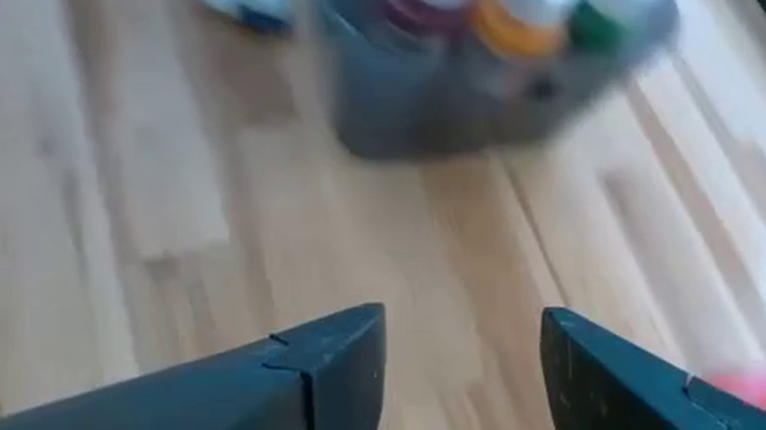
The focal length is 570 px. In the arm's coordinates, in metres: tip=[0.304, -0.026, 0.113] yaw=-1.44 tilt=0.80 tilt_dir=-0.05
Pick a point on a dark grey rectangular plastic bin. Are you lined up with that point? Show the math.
Dark grey rectangular plastic bin: pixel (415, 113)
Going straight down, the gripper lands at: (384, 408)
Offset right in the picture ≈ 0.005 m
Offset up in the picture ≈ 0.115 m
Picture right, in the arm's axes = (cos(yaw), sin(yaw)) = (cos(-1.44), sin(-1.44)) = (0.130, -0.991)
Picture up, in the arm's axes = (-sin(yaw), cos(yaw)) = (0.991, 0.130)
Move = offset right * picture right + offset up * picture up = 0.005 * (0.130, -0.991) + 0.115 * (0.991, 0.130) = (0.115, 0.010) m
Goal = tip + move = (0.304, -0.026) + (0.115, 0.010) = (0.419, -0.016) m
Length of the move = sqrt(0.115^2 + 0.010^2) = 0.115 m
Lined up (within 0.02 m)? 0.115 >= 0.02, so no
